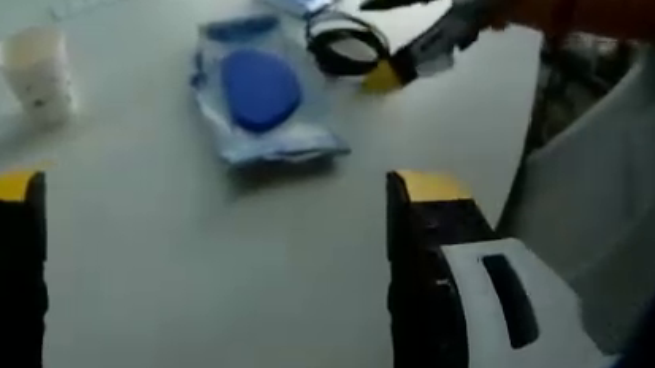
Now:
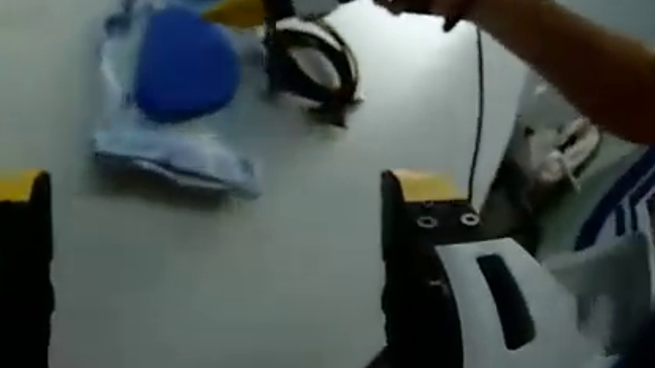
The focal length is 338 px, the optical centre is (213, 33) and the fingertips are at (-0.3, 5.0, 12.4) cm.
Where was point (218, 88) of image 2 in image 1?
[290, 92]
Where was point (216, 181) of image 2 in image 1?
[319, 150]
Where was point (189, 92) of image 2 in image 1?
[273, 103]
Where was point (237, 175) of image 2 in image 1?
[331, 143]
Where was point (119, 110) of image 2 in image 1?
[231, 134]
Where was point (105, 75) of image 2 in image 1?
[209, 116]
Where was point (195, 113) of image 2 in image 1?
[283, 115]
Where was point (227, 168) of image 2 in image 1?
[323, 141]
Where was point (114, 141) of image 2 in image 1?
[240, 153]
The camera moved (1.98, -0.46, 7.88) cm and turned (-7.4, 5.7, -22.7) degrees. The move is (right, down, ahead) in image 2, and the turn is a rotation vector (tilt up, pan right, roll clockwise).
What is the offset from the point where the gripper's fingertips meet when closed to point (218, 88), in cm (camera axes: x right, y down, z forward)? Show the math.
Same point in image 1: (290, 92)
Lens distortion: too large to triangulate
Estimated depth: about 24.0 cm
Right of the camera = (x - centre x) * depth / focal length = (218 - 213) * 24.0 / 338 = 0.4 cm
Down from the camera = (y - centre y) * depth / focal length = (88 - 33) * 24.0 / 338 = 3.9 cm
Offset = (right, down, depth) - fingertips = (0.4, 3.9, 24.0) - (-0.3, 5.0, 12.4) = (0.7, -1.1, 11.6) cm
Is that point where the fingertips would close? no
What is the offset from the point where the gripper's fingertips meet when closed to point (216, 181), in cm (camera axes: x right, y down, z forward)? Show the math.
Same point in image 1: (319, 150)
Lens distortion: too large to triangulate
Estimated depth: about 17.5 cm
Right of the camera: about 0.2 cm
Down from the camera: about 8.3 cm
Offset = (right, down, depth) - fingertips = (0.2, 8.3, 17.5) - (-0.3, 5.0, 12.4) = (0.5, 3.3, 5.1) cm
Is that point where the fingertips would close? no
